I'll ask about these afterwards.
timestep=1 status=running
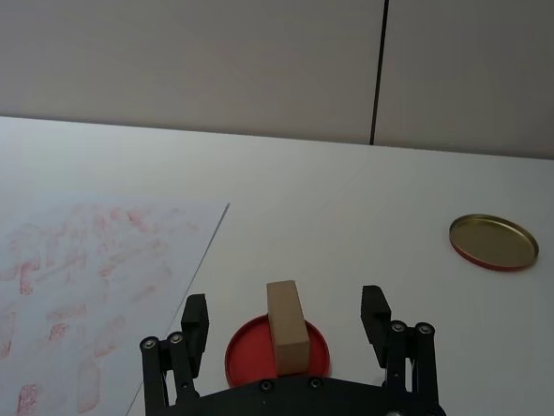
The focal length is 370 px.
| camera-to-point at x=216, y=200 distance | 15 inches |
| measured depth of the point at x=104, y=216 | 14 inches |
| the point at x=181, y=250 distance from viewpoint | 13 inches |
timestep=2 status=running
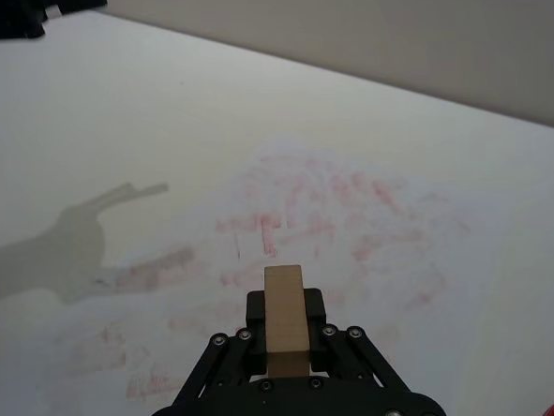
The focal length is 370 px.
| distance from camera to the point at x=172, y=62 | 21 inches |
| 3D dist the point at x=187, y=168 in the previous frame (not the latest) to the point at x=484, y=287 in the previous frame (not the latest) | 13 inches |
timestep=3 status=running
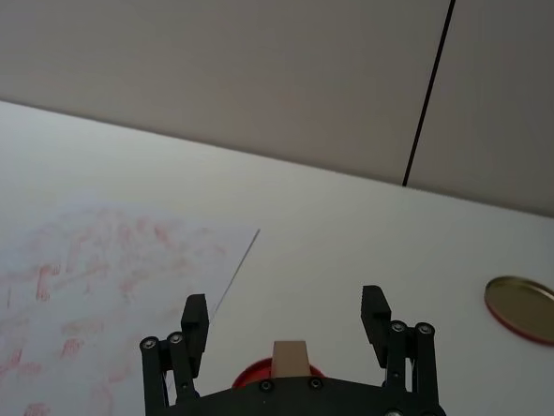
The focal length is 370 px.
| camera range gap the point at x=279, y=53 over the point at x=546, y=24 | 4 inches |
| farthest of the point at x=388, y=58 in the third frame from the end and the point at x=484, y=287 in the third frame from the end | The point at x=388, y=58 in the third frame from the end |
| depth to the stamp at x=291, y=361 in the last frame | 6 inches |
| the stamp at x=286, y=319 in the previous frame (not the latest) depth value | 6 inches |
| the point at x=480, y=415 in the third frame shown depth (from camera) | 9 inches |
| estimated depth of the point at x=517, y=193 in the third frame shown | 16 inches |
